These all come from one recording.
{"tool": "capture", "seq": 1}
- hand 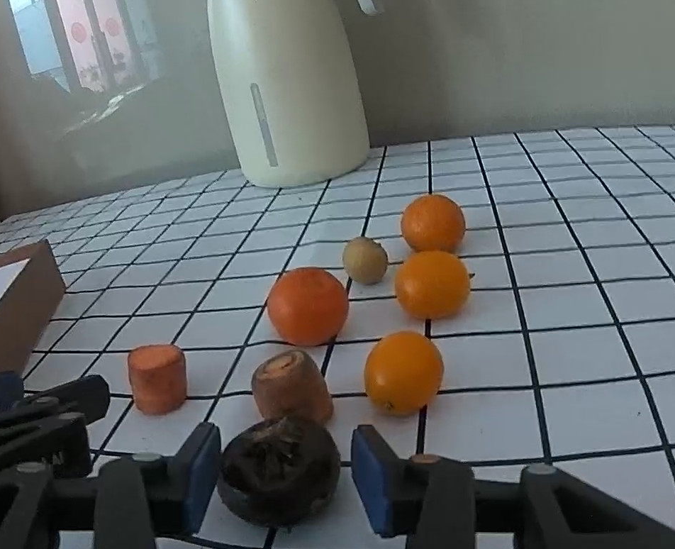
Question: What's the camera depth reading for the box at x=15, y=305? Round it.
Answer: Around 30 centimetres.

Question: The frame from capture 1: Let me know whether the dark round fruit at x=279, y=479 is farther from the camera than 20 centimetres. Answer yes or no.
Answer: No.

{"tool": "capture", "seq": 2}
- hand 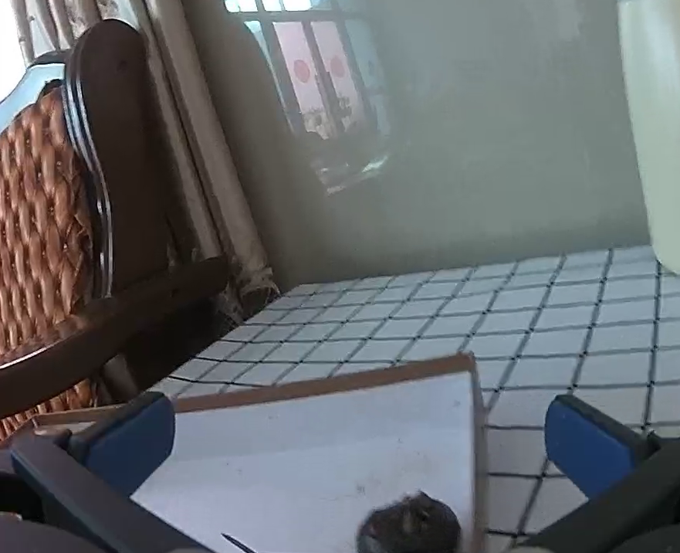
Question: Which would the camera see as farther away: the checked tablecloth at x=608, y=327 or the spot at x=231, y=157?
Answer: The spot at x=231, y=157 is further.

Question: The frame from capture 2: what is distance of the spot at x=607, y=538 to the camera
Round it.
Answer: The camera is 6 centimetres from the spot at x=607, y=538.

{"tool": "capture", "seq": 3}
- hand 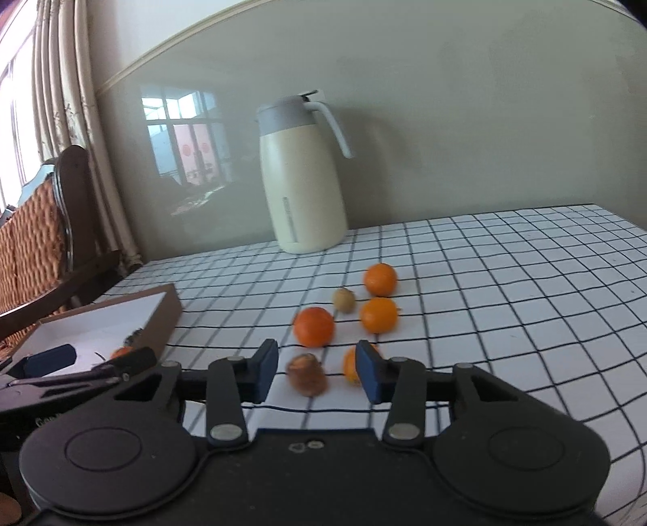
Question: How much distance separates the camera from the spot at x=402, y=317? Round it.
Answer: The camera is 30 centimetres from the spot at x=402, y=317.

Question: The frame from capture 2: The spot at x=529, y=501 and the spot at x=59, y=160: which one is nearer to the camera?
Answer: the spot at x=529, y=501

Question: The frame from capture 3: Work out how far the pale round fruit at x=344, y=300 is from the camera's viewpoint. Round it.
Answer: That's 32 centimetres.

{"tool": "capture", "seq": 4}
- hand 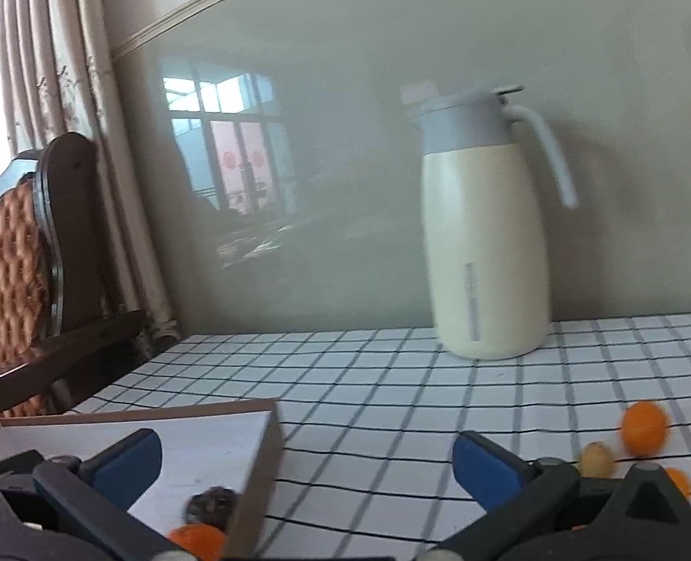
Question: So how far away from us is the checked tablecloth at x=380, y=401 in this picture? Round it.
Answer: 41 centimetres.

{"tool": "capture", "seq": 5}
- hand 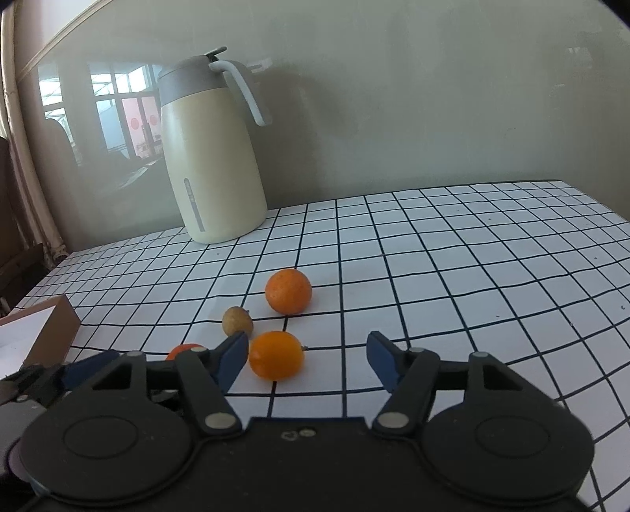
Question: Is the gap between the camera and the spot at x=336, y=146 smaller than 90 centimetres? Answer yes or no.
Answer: Yes.

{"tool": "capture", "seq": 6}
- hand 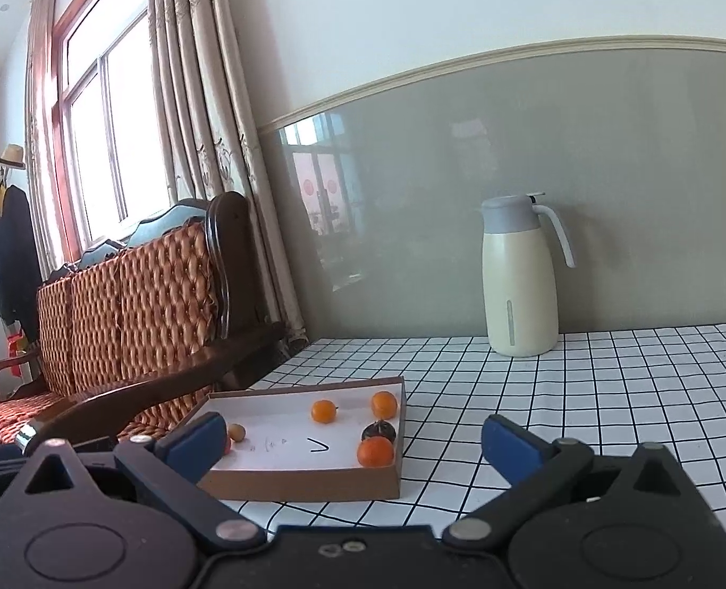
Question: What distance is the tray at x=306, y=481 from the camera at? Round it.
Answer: 38 centimetres or so.

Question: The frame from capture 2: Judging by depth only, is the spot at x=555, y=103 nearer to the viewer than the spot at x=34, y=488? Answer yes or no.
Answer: No.

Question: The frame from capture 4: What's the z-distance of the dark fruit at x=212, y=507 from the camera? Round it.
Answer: It's about 25 centimetres away.

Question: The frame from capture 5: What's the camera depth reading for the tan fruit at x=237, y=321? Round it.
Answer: Approximately 22 centimetres.

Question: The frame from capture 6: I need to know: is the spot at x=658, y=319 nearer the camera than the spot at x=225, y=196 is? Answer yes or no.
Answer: Yes.

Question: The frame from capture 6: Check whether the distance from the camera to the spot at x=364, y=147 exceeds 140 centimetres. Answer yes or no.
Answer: No.

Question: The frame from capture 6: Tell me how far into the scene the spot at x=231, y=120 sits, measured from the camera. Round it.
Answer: Approximately 91 centimetres.

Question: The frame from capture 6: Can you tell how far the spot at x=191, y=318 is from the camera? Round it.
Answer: Around 89 centimetres.

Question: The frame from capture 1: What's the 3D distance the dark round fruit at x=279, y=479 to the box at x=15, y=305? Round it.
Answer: Estimated: 25 centimetres.

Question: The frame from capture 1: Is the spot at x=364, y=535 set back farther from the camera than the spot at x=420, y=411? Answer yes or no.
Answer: No.

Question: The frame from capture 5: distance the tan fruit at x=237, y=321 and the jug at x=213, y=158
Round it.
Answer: Best guess: 24 centimetres.

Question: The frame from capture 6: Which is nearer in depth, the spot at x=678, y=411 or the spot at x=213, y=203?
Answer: The nearer one is the spot at x=678, y=411.

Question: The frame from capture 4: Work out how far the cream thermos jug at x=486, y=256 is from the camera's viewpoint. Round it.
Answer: Close to 43 centimetres.

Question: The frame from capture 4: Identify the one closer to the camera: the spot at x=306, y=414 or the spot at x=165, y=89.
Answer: Should be the spot at x=306, y=414.

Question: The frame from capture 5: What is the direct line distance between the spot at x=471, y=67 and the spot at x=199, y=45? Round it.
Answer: About 48 centimetres, straight-line.

